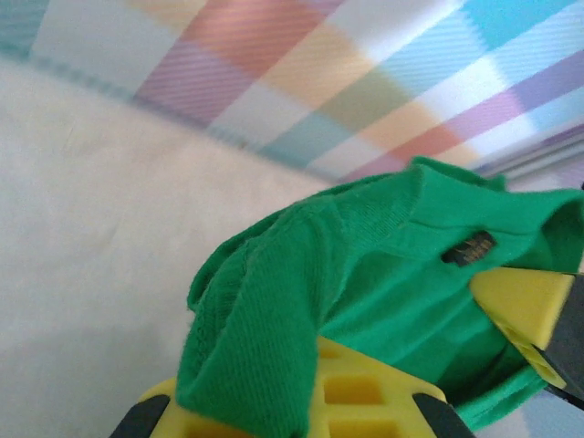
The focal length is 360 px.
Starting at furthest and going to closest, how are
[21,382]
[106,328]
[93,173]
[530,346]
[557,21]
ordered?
1. [557,21]
2. [93,173]
3. [106,328]
4. [21,382]
5. [530,346]

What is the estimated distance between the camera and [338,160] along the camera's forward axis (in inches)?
21.15

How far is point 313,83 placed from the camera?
0.378 meters

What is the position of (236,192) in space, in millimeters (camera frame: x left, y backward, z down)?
(55, -394, -30)

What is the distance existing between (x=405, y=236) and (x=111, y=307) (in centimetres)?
23.1

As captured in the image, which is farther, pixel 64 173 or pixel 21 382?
pixel 64 173

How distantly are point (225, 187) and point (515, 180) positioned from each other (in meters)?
0.547

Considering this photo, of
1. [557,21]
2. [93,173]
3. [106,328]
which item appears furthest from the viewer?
[557,21]

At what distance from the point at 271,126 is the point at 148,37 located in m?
0.174

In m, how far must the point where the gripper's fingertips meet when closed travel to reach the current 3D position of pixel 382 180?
0.052

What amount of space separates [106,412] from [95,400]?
11 millimetres

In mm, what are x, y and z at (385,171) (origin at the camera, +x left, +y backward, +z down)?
(-166, -602, -83)

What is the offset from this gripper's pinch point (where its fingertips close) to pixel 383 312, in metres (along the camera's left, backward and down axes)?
(-0.032, -0.030, -0.004)

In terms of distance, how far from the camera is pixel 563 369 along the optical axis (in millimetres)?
151

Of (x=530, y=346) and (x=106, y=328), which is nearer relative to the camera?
(x=530, y=346)

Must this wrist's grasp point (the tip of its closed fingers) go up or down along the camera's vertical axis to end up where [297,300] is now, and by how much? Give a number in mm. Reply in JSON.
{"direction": "up", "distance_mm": 21}

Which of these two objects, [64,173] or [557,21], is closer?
[64,173]

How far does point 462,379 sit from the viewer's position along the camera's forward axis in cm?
16.5

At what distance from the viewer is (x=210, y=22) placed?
290 mm

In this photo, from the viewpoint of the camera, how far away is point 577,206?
5.95 inches

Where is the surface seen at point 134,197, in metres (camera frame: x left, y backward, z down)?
(0.129, -0.304, -0.019)

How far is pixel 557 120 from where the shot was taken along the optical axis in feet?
1.762

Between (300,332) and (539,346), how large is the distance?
14.3 cm

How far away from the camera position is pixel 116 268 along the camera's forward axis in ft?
0.893

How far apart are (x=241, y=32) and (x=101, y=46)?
11.6cm

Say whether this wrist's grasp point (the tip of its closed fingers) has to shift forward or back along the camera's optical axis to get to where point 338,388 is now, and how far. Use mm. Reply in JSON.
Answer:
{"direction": "back", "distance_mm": 22}

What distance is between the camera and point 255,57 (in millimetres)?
332
